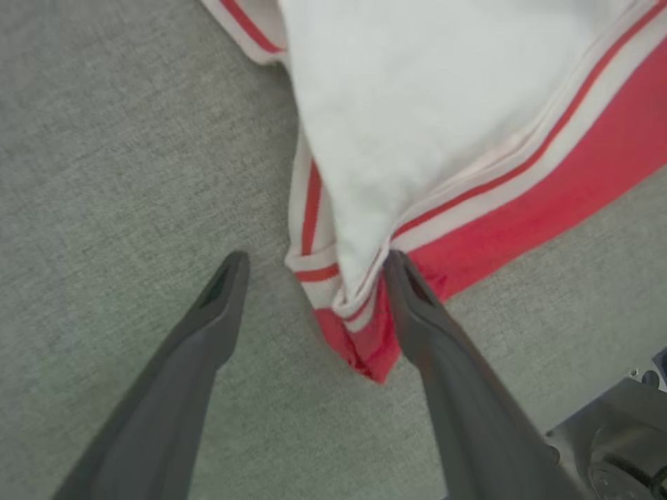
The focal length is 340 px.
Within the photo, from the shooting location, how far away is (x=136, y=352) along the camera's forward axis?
106 mm

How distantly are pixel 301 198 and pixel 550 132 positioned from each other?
83mm

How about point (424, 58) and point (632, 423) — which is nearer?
point (424, 58)

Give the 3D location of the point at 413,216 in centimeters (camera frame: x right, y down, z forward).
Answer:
(2.5, -1.1, 10.8)

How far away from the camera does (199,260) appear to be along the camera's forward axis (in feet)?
0.35

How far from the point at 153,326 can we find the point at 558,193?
14.5 cm

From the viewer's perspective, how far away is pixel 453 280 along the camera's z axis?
123 mm

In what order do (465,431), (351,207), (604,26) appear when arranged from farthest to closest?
1. (604,26)
2. (351,207)
3. (465,431)

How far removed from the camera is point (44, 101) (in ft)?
0.30

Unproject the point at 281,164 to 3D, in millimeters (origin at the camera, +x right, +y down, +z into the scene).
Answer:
(-17, -27, 107)

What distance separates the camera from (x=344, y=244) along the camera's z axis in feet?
0.29

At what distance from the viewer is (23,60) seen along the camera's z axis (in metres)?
0.09

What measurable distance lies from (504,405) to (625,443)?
0.44 metres

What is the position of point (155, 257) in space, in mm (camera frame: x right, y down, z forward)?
(-57, 2, 103)

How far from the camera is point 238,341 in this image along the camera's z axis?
0.369ft

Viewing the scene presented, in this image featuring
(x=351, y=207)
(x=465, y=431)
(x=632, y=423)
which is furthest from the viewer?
(x=632, y=423)

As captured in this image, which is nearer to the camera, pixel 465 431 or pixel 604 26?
pixel 465 431

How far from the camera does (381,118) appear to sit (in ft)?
0.30

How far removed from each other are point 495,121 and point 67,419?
0.16m

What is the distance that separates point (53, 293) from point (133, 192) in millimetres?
41

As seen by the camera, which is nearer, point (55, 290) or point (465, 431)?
point (465, 431)

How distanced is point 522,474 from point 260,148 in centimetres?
9.9

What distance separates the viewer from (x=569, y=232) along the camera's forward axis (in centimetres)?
13.3
